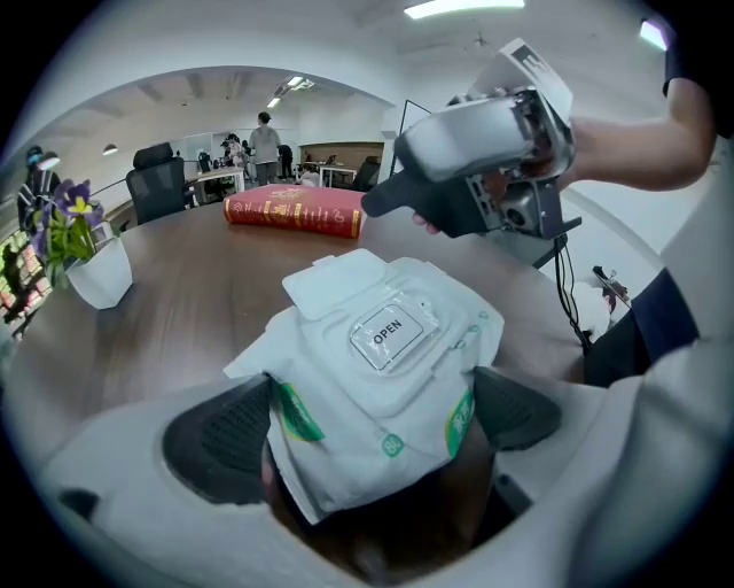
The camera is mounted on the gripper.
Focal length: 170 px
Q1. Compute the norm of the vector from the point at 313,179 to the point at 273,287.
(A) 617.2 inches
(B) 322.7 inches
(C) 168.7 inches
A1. C

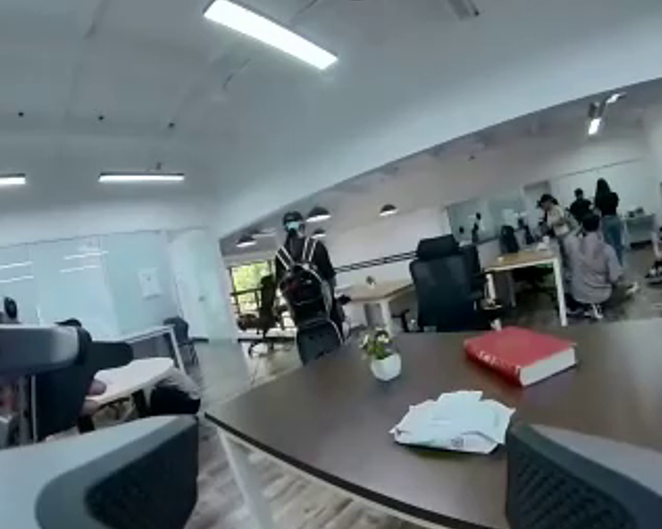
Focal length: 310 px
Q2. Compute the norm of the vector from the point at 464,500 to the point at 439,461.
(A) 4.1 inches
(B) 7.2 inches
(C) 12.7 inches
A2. A

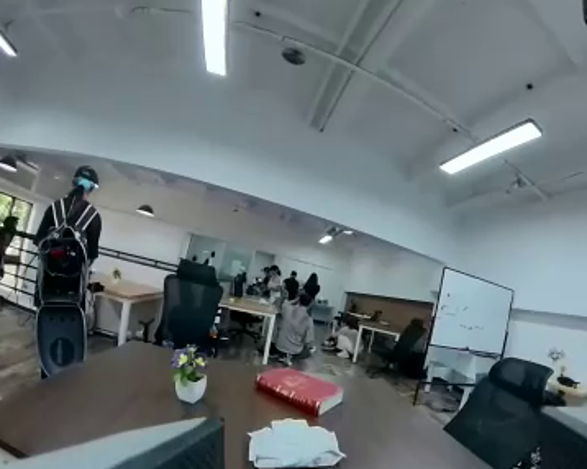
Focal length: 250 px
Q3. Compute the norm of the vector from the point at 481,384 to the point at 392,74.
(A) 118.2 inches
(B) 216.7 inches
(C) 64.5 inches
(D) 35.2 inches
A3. A

